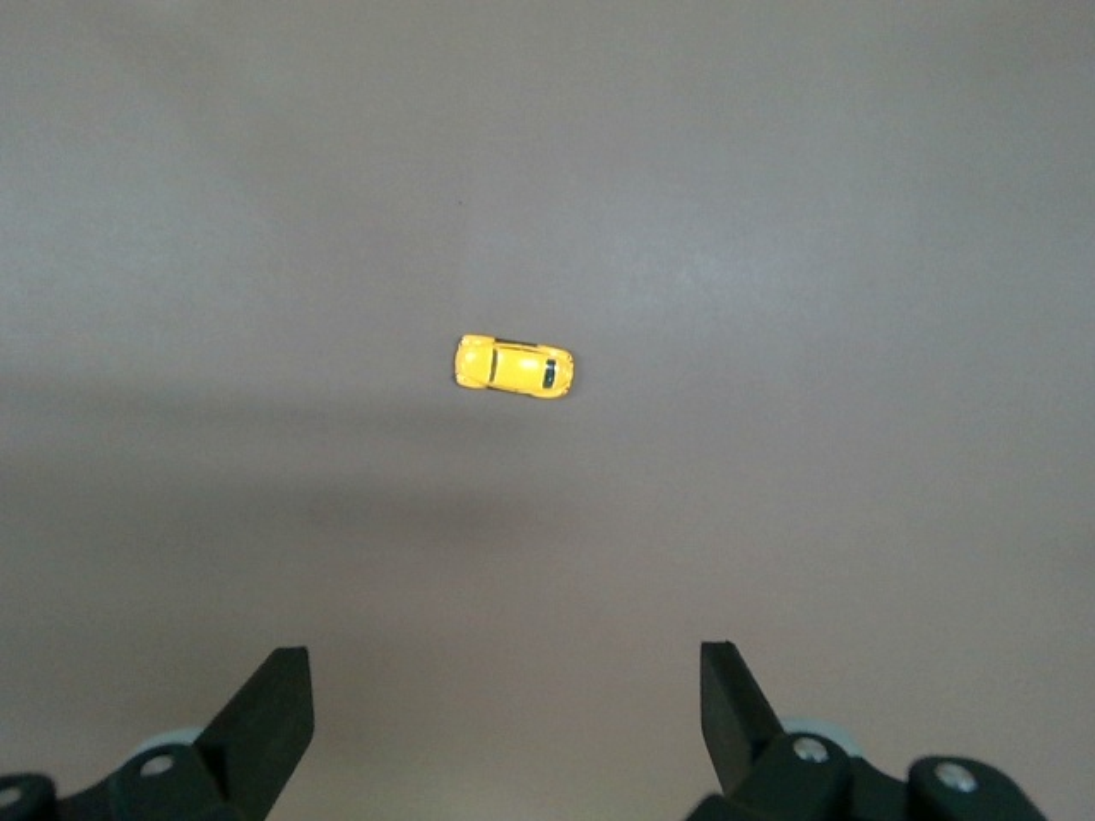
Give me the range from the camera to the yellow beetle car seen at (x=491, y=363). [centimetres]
58.7 centimetres

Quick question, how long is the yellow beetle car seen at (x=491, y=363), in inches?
4.1 inches

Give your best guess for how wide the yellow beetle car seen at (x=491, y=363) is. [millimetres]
42 millimetres

